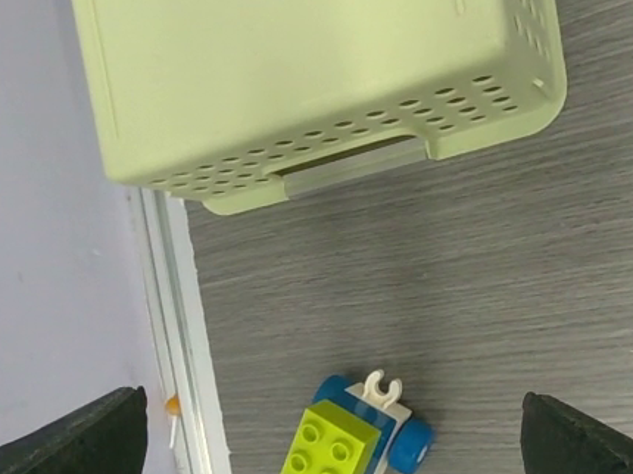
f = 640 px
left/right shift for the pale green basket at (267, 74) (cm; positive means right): -2.7
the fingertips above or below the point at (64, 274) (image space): below
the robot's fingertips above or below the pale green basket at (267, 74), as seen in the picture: below
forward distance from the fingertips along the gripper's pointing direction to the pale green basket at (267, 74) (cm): 15.7
